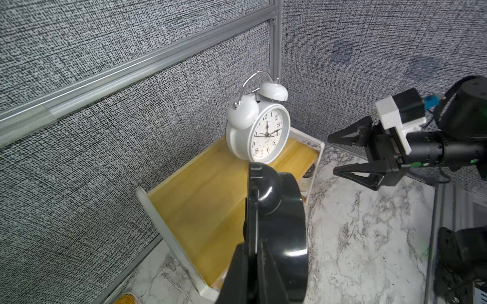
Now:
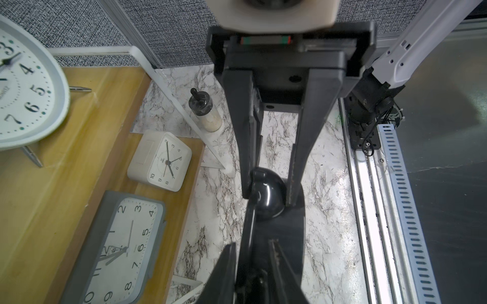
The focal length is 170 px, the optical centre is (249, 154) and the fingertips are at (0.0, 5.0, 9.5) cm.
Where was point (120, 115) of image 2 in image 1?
[301, 170]
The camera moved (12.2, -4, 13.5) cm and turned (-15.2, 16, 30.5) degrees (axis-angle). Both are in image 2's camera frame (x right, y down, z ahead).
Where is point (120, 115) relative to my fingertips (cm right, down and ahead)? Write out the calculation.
Same point in image 1: (301, 170)
Lens distortion: small
With the camera's turn undone = (301, 170) rotated by (15.2, -16, -30.5) degrees = (244, 111)
Disparity in x = 244 − 120 = 124 px
Pixels from centre = 244 − 249 = -5 px
Depth = (focal length × move right − pixels from centre × move ahead) ÷ disparity = (170 × 12.2 − (-5) × 13.5) ÷ 124 = (2074 − (-67.5)) ÷ 124 = 2141.5 ÷ 124 = 17.3 cm
Right of the camera ≈ -13.1 cm
Down from the camera ≈ -3.7 cm
Offset = (right, down, depth) − fingertips = (-13.1, -3.7, 17.3) − (0.0, 5.0, 9.5) = (-13.1, -8.7, 7.8) cm
Between the fingers? no
